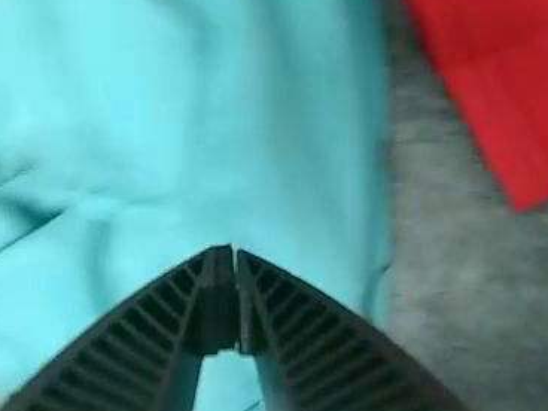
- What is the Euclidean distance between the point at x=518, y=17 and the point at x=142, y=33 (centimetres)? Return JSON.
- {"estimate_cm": 11.5}
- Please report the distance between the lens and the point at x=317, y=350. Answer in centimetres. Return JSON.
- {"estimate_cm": 10.3}
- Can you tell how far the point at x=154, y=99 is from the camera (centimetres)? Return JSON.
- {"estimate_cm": 18.1}
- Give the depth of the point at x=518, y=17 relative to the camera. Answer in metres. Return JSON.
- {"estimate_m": 0.206}
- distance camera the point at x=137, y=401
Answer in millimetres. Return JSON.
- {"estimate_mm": 92}
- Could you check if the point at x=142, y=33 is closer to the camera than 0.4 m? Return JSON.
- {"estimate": true}
